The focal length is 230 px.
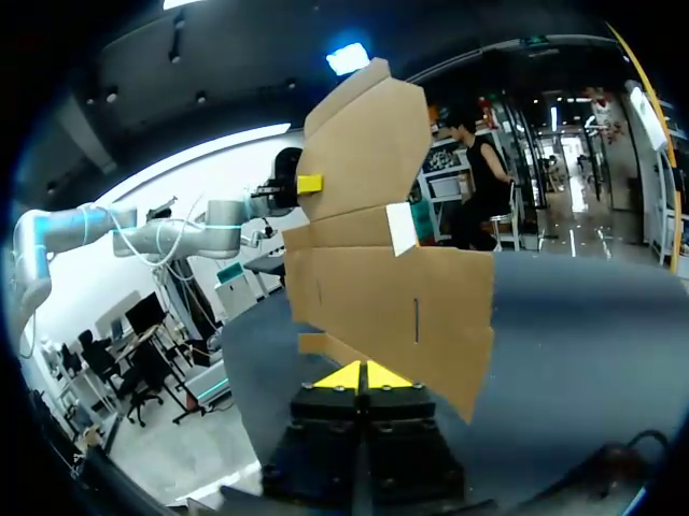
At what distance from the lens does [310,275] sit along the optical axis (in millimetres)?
345

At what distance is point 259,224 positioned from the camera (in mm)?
2988

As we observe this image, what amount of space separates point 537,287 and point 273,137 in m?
3.865

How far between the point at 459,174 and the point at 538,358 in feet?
8.919

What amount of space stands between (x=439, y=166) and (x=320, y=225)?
2783 millimetres

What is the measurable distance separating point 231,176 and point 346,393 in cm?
351.4

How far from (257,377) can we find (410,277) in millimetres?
349

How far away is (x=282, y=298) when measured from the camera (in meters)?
0.744

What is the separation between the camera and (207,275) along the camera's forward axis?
8.556ft

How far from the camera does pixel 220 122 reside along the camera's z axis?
2.295 meters

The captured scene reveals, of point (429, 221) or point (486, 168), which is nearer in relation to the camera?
point (486, 168)

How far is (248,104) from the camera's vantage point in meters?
2.418

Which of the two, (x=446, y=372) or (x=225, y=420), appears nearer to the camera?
(x=446, y=372)

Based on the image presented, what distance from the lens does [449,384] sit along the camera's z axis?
170 millimetres

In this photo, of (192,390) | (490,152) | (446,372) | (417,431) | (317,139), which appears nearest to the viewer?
(417,431)

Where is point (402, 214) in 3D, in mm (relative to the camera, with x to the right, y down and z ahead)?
(36, -53, 189)

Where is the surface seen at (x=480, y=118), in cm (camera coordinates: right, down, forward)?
(128.7, -168.3, 171.9)

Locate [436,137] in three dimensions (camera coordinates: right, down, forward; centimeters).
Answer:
(93.2, -170.1, 226.9)

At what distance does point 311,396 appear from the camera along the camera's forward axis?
0.078 meters

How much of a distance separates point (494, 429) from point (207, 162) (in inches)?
145.66

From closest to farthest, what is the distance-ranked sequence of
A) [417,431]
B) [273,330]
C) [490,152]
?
[417,431], [273,330], [490,152]

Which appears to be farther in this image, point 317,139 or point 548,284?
point 548,284

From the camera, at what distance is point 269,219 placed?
3.128 m
